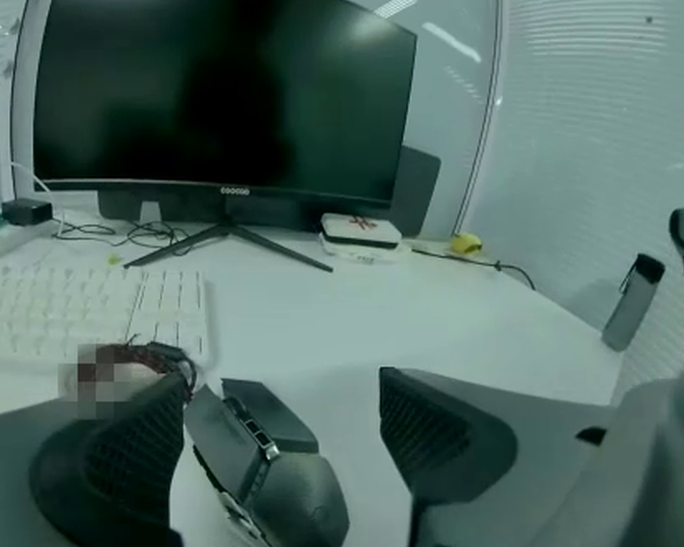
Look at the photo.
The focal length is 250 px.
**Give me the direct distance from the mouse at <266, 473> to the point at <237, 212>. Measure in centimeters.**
That's roughly 45.7 cm.

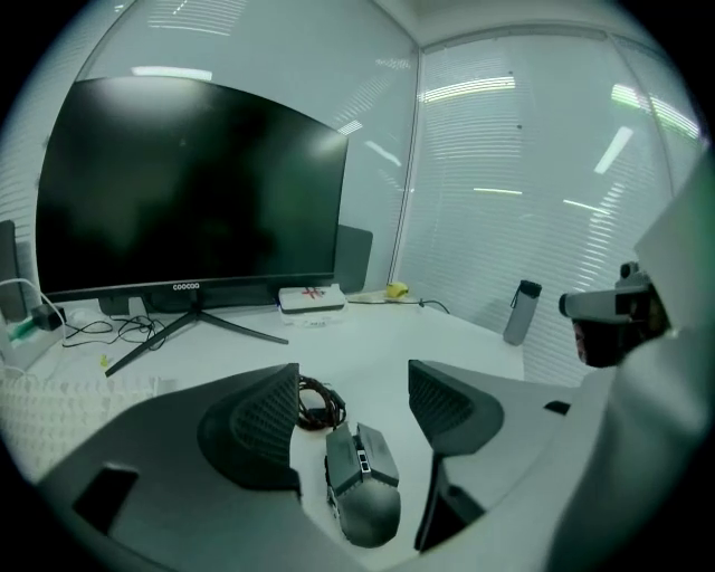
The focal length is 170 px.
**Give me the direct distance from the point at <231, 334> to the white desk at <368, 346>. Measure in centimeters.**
That's roughly 28.7 cm.

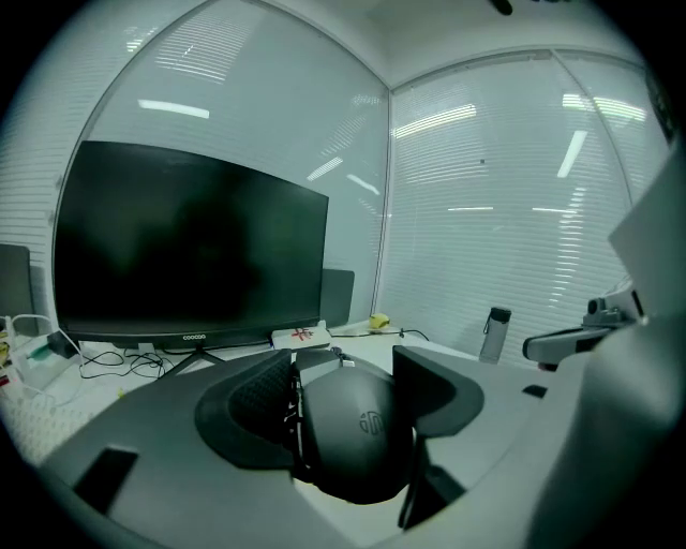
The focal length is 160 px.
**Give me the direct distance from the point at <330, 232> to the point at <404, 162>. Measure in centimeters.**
That's roughly 62.9 cm.

